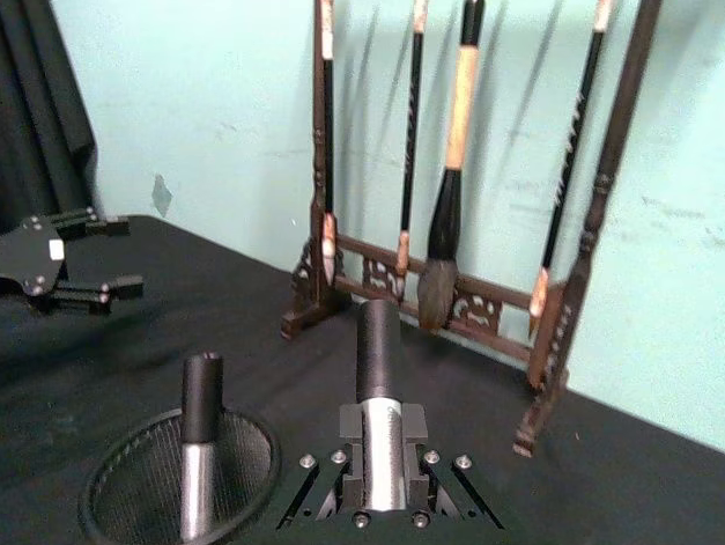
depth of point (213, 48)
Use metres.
~0.579 m.
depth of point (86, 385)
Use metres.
~0.404 m.
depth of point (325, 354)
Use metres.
~0.455 m.
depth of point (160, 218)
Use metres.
~0.817 m.
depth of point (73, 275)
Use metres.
~0.606 m.
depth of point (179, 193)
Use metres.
~0.751 m.
